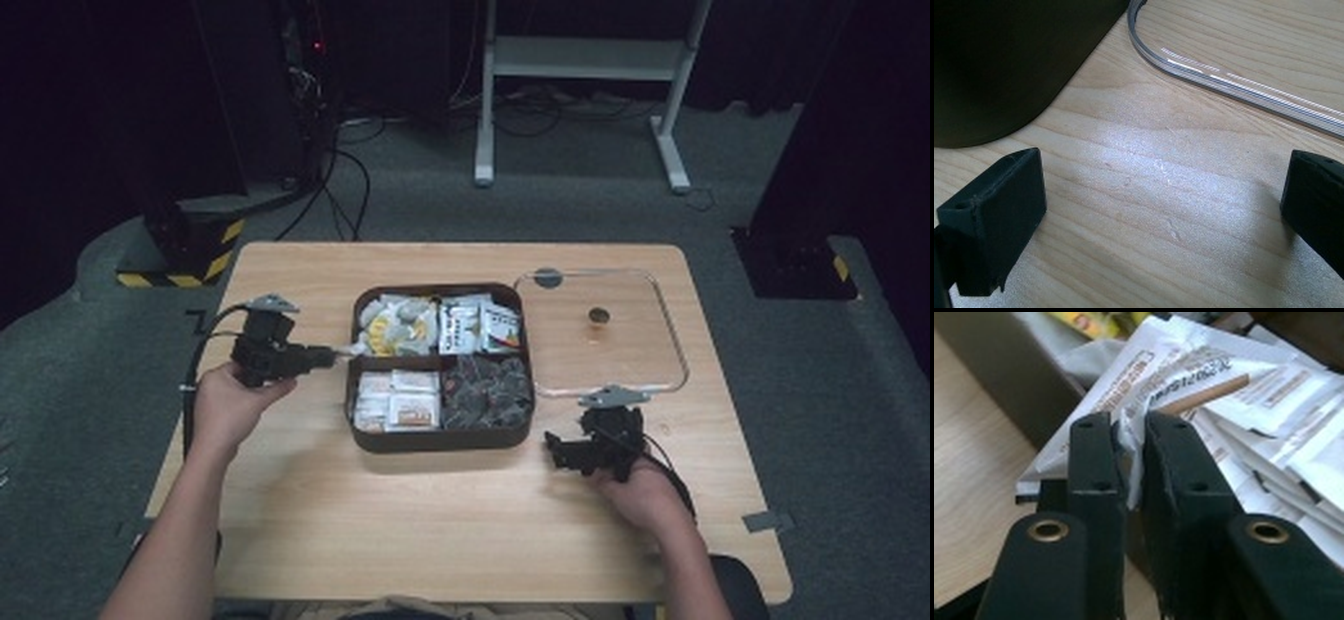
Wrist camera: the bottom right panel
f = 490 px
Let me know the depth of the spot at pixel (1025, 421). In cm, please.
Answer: About 18.9 centimetres
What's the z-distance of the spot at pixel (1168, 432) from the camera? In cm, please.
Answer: About 9.5 centimetres
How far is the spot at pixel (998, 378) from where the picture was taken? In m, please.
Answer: About 0.183 metres
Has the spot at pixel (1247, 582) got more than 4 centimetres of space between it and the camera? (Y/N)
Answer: Y
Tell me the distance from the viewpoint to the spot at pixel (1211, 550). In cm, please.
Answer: About 7.9 centimetres
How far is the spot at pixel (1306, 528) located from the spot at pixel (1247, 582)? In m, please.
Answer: About 0.133 metres
